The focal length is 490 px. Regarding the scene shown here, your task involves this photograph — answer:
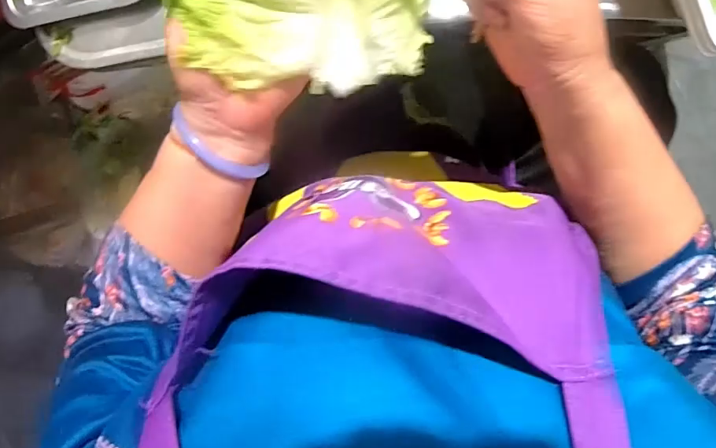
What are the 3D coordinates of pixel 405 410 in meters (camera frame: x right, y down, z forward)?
(0.018, 0.077, 0.188)

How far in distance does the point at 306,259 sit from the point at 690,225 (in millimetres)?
243

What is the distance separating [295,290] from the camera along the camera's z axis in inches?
8.97

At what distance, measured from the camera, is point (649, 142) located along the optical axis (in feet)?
0.805

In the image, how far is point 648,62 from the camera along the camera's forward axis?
0.400 m

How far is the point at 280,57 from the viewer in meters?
0.255

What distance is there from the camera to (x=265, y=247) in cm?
19.4

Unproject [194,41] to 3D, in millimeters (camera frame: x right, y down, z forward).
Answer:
(-92, -98, 244)

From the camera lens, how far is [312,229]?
211mm

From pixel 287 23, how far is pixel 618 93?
19.0 centimetres

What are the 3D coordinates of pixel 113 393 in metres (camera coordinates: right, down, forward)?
(-0.132, 0.094, 0.226)

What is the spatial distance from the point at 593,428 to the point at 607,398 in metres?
0.016

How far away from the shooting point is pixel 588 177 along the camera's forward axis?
0.260 meters

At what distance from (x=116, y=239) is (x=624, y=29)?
0.468 m

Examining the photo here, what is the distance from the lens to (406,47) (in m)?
0.251

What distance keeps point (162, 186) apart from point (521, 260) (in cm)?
21.8

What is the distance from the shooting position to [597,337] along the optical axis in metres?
0.203
